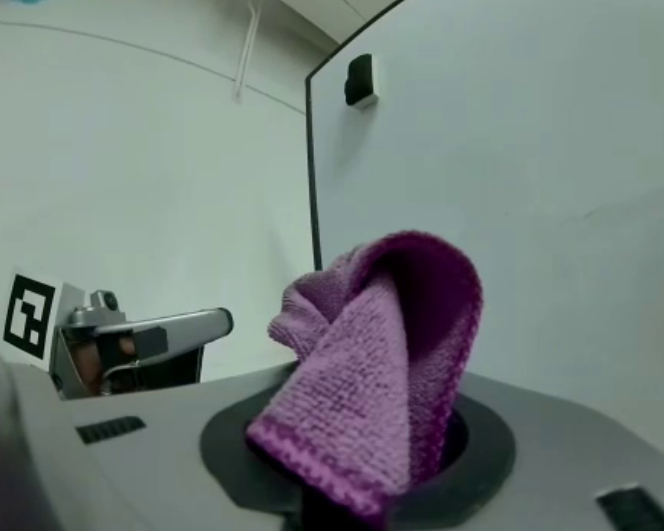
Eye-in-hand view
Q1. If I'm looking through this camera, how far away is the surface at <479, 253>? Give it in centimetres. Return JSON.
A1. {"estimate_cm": 22.4}

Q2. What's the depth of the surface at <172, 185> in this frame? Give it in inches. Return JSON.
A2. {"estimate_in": 26.3}

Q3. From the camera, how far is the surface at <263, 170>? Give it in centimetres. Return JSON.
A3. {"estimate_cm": 91.4}

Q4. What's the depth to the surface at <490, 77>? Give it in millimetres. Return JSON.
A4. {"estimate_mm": 200}

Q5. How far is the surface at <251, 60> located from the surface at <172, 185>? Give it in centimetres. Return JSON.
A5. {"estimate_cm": 88.3}

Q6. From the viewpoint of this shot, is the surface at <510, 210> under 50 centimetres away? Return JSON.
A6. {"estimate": true}

